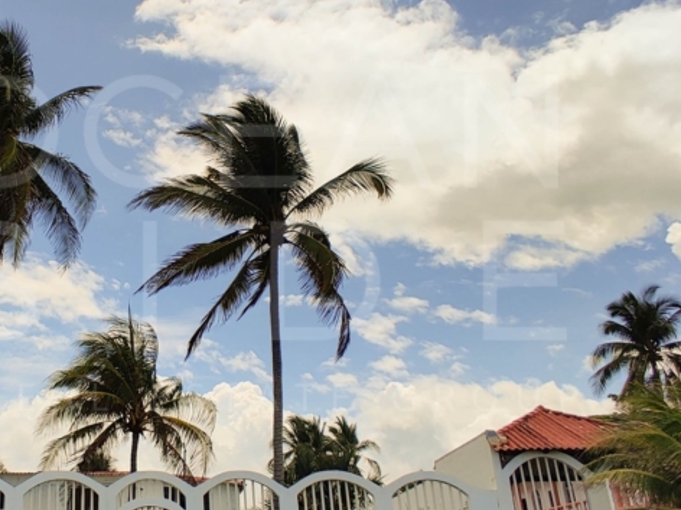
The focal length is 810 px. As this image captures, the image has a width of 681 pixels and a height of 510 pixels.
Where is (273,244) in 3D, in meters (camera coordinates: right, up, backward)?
(-1.67, 0.26, -19.03)

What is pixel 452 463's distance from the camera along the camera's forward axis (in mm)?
18551

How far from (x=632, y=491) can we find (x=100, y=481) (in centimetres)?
847

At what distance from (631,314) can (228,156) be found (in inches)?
883

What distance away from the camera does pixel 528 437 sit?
1671 cm

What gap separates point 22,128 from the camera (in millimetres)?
18480

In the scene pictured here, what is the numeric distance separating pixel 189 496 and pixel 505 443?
5.71m

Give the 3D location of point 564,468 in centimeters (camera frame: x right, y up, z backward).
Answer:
(362, -367, -1540)

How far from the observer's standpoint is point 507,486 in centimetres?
1464

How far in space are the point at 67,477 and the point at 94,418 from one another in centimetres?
996

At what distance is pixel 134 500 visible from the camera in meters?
13.0

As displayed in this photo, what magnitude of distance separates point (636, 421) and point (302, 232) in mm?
7937

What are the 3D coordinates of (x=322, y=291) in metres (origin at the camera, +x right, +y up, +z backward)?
(-0.56, -0.83, -19.00)

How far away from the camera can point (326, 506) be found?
13722 mm

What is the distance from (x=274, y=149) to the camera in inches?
764

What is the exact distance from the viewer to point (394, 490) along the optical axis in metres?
14.1

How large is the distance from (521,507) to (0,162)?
1290cm

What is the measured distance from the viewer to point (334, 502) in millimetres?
13773
